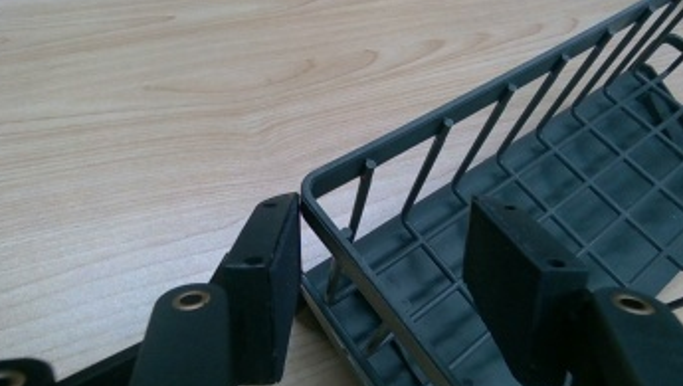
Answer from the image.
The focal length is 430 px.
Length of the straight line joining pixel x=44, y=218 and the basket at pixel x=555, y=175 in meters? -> 0.259 m.
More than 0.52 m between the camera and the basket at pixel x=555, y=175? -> No.
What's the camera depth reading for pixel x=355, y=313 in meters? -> 0.182 m.
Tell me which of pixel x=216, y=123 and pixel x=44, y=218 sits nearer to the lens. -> Pixel x=44, y=218.
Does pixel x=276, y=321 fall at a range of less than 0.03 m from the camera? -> No.
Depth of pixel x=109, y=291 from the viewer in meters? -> 0.184 m.
